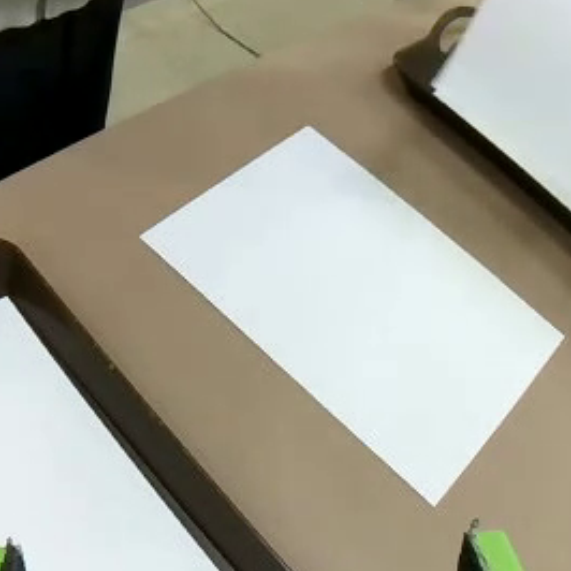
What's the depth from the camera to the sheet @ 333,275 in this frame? I'd estimate 23.8 in.
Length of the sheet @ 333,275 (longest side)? 11.6 in, roughly.
